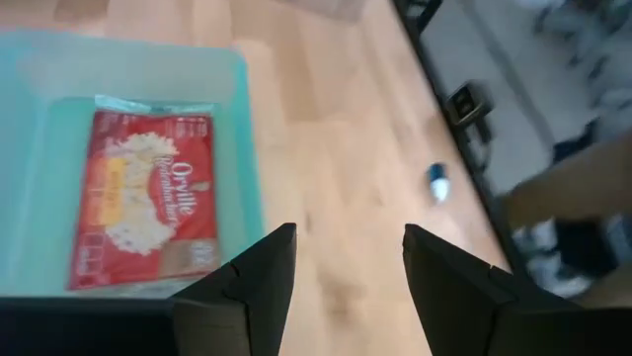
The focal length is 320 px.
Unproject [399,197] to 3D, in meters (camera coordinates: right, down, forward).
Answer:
(0.094, 0.019, 0.374)

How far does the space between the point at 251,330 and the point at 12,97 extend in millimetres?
311

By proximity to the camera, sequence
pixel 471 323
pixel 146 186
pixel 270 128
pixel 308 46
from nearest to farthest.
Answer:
pixel 471 323 → pixel 146 186 → pixel 270 128 → pixel 308 46

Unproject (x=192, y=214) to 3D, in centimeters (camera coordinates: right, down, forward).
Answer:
(-11.0, 2.8, 27.6)

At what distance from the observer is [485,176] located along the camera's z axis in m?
0.430

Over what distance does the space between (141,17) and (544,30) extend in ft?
11.539

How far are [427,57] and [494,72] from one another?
2.122 meters

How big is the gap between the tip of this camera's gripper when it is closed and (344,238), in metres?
0.222

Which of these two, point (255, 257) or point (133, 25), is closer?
point (255, 257)

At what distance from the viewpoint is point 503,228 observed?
0.398 metres

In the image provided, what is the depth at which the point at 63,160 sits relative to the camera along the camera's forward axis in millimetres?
279

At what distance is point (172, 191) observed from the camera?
11.01 inches

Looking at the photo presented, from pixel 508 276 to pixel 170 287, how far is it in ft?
0.809

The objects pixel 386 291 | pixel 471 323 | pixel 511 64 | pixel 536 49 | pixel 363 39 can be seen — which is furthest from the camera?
pixel 536 49

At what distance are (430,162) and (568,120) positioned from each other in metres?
2.483

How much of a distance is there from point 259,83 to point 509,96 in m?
2.293

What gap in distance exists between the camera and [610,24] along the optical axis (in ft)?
9.238

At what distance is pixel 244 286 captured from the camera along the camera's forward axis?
6.4 cm

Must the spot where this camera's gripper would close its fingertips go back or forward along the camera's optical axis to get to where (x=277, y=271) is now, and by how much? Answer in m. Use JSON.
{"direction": "back", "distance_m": 0.031}

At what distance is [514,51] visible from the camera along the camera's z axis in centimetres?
248.4

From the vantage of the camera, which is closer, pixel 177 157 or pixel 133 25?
pixel 177 157

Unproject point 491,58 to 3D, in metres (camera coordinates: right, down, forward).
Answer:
(1.266, -0.899, 2.328)

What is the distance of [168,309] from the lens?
3.5 cm

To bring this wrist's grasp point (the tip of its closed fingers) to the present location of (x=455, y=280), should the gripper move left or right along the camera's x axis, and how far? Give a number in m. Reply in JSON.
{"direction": "right", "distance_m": 0.021}

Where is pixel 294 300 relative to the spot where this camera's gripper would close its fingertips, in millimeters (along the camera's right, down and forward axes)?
(-32, 87, 176)

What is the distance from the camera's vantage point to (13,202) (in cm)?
25.1

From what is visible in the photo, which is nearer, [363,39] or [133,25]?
[133,25]
